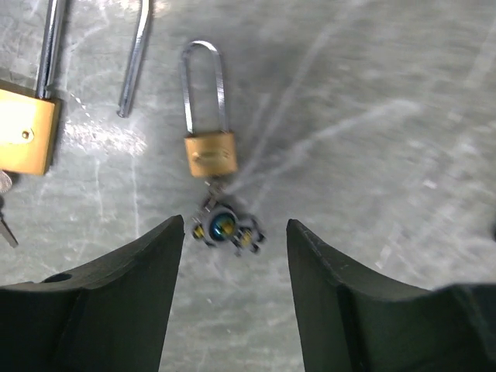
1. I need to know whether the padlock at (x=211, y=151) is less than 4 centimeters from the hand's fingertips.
no
